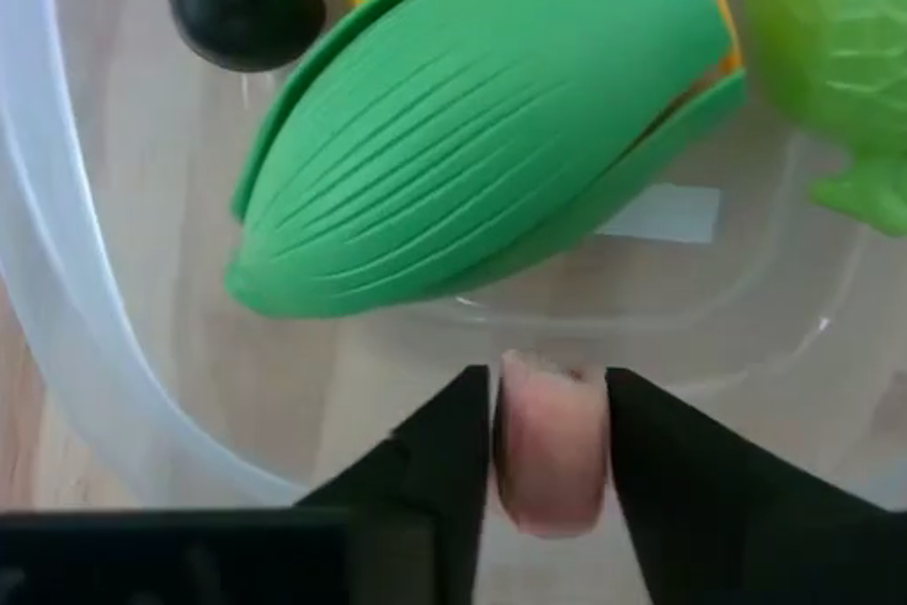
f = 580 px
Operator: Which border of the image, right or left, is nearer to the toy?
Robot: right
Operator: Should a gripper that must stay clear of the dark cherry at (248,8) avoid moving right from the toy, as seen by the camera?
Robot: no
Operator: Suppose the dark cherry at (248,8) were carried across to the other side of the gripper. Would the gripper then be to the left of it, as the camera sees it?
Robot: yes
